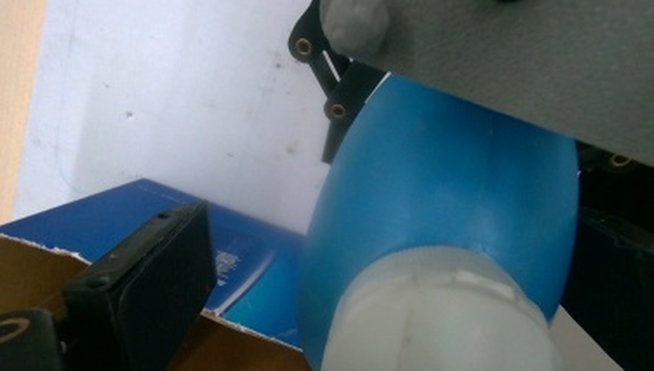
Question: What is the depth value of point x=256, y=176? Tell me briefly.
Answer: From the viewpoint of this photo, point x=256, y=176 is 368 mm away.

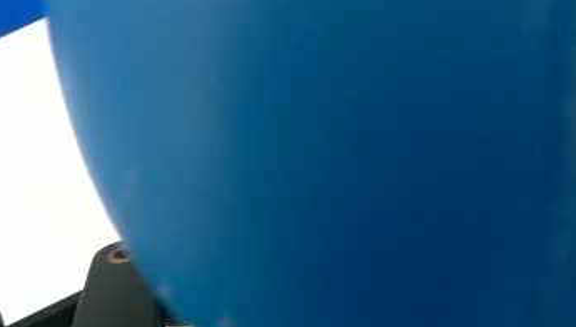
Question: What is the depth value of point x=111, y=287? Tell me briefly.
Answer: From the viewpoint of this photo, point x=111, y=287 is 75 mm away.

